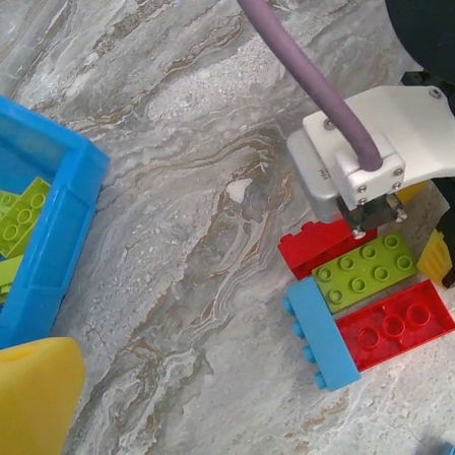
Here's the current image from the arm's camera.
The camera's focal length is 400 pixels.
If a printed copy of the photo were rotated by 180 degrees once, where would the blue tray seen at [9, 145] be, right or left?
right
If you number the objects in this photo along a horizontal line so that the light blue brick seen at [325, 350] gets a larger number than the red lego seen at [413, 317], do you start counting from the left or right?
right
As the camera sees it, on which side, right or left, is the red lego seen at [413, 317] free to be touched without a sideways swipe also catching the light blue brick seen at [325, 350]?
right
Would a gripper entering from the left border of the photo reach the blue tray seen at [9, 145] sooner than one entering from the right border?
yes
